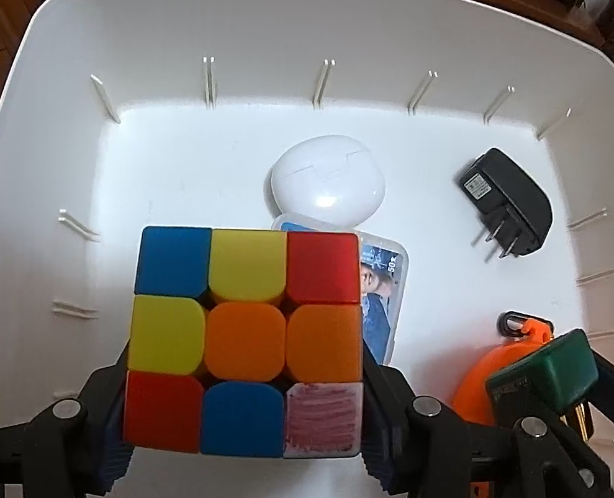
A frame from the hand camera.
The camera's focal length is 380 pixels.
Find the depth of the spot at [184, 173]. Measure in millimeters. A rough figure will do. 178
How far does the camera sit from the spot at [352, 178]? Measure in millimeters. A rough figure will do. 172
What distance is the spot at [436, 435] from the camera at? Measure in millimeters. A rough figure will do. 69
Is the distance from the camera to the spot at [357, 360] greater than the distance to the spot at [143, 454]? Nope.
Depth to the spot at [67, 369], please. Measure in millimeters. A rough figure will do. 128
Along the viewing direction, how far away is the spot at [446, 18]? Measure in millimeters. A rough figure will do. 146
